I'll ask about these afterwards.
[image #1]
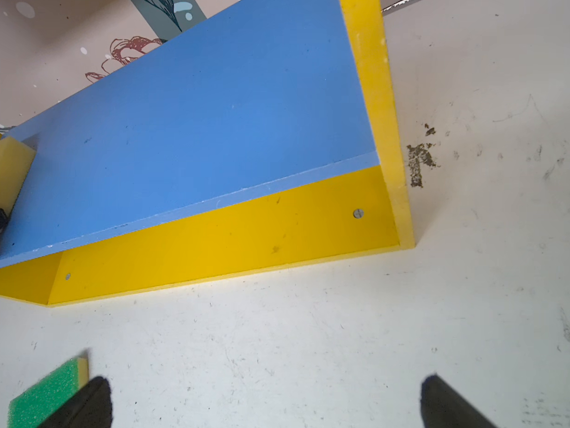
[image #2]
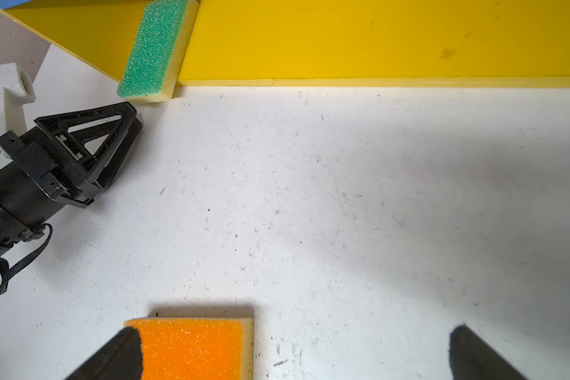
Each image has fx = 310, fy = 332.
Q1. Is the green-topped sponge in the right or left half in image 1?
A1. Left.

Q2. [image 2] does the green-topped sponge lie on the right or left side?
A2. Left.

